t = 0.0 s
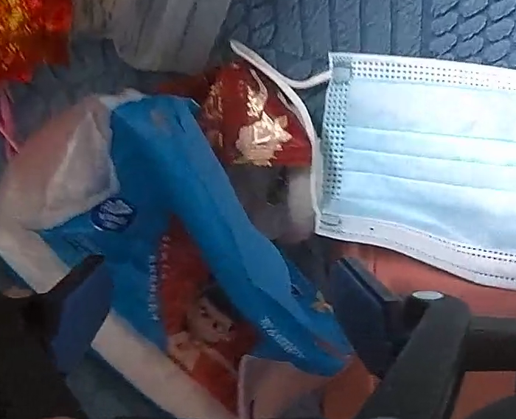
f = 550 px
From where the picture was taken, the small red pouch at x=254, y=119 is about 206 mm away.
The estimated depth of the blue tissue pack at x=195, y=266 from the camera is 197 mm.
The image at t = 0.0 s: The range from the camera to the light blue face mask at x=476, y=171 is 218 mm.
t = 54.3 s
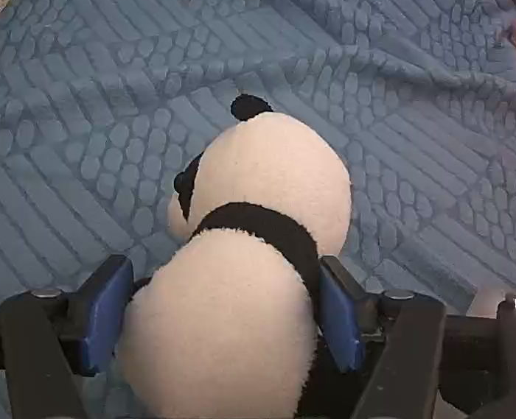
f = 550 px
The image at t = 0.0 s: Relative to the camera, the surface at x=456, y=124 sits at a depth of 218 mm.
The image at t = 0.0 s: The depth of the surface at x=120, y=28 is 203 mm.
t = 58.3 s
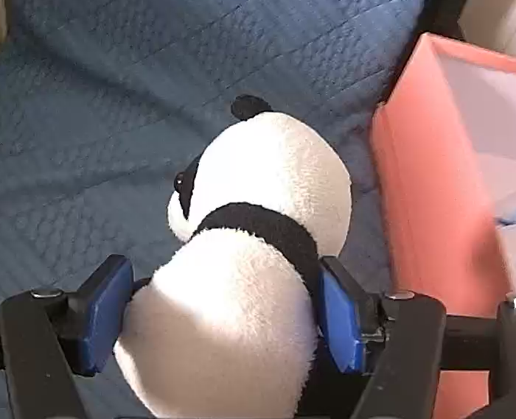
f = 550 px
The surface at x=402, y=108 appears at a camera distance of 453 mm.
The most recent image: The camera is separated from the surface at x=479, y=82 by 463 mm.
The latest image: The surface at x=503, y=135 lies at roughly 520 mm from the camera.
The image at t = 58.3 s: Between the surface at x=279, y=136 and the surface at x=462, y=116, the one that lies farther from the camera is the surface at x=462, y=116.
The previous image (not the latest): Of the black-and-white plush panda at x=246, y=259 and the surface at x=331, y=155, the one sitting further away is the surface at x=331, y=155.
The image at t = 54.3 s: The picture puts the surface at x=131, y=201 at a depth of 228 mm.
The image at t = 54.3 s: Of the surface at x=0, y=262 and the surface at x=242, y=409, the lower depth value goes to the surface at x=242, y=409.
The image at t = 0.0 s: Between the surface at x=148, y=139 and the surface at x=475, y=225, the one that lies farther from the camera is the surface at x=475, y=225.
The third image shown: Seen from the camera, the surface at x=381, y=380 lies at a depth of 76 mm.
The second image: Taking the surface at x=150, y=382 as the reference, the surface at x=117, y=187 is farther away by 109 mm.
